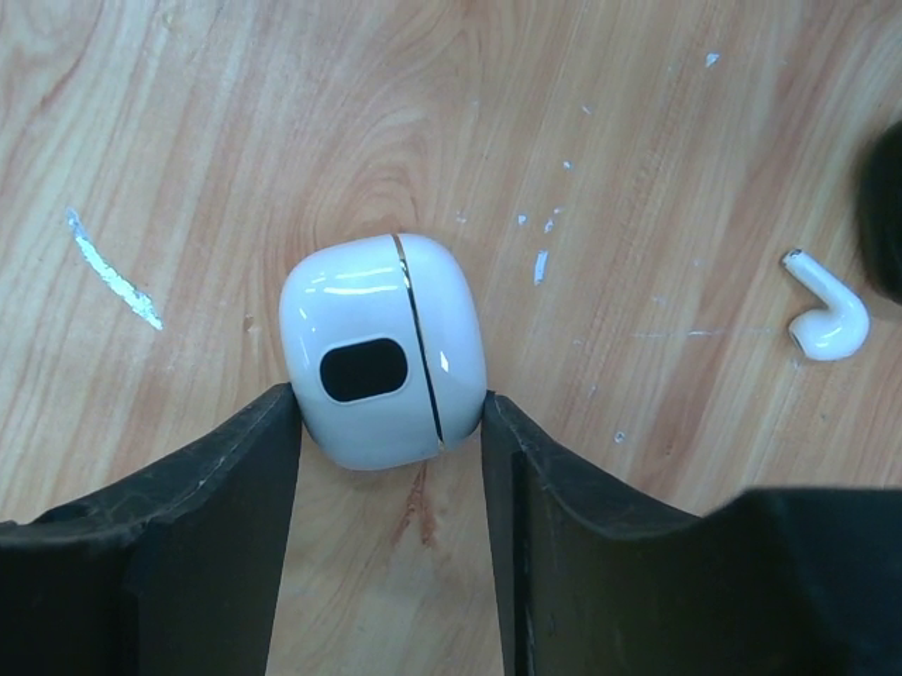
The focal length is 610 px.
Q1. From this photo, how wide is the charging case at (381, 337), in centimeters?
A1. I'd estimate 4.3 centimeters.

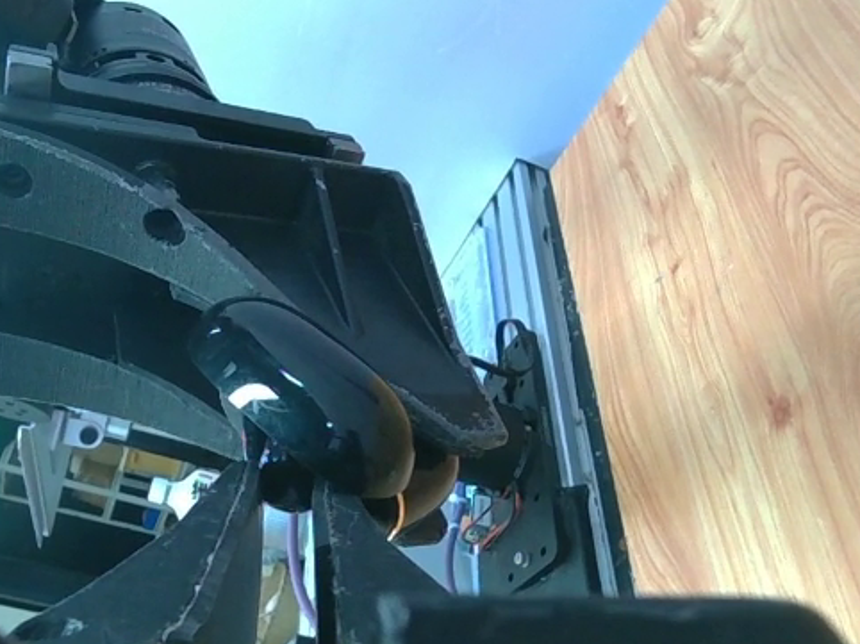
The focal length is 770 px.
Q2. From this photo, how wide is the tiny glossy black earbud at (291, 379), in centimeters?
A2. I'd estimate 2.1 centimeters.

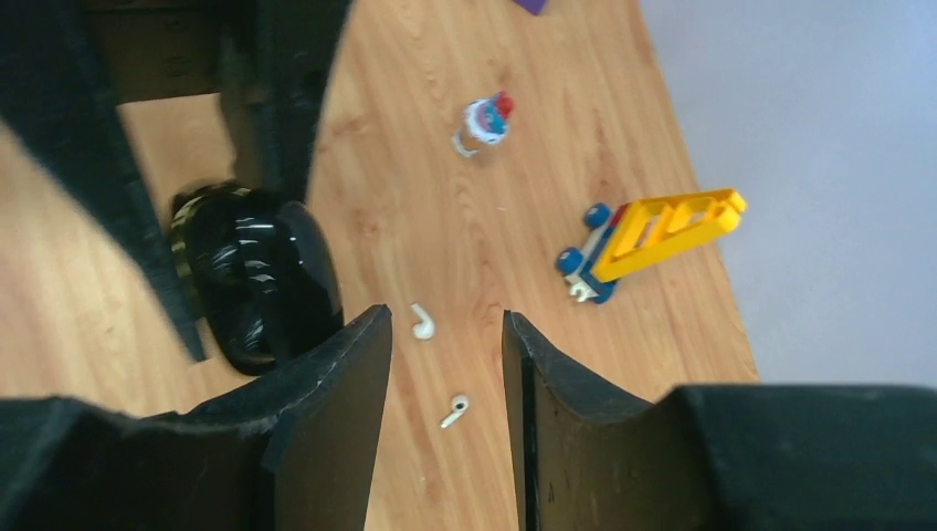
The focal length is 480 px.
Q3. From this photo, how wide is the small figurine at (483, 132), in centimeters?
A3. I'd estimate 3.9 centimeters.

